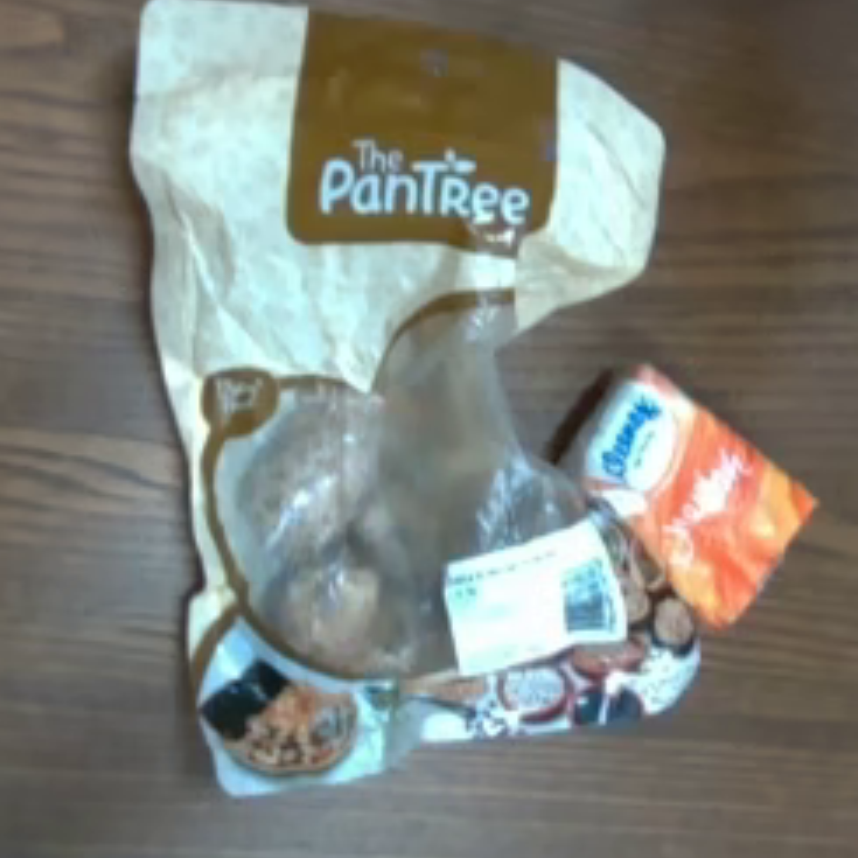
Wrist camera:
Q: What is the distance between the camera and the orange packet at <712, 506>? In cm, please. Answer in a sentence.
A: From the viewpoint of this photo, the orange packet at <712, 506> is 35.0 centimetres away.
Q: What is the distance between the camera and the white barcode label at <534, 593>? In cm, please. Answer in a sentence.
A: From the viewpoint of this photo, the white barcode label at <534, 593> is 30.8 centimetres away.
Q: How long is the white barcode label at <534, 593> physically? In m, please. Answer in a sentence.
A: Lengthwise, the white barcode label at <534, 593> comes in at around 0.046 metres.
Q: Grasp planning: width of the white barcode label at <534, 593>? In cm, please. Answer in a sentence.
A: A grasp on the white barcode label at <534, 593> requires a jaw opening of about 3.1 centimetres.
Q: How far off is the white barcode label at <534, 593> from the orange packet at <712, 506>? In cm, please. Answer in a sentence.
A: The distance of the orange packet at <712, 506> from the white barcode label at <534, 593> is about 7.7 centimetres.
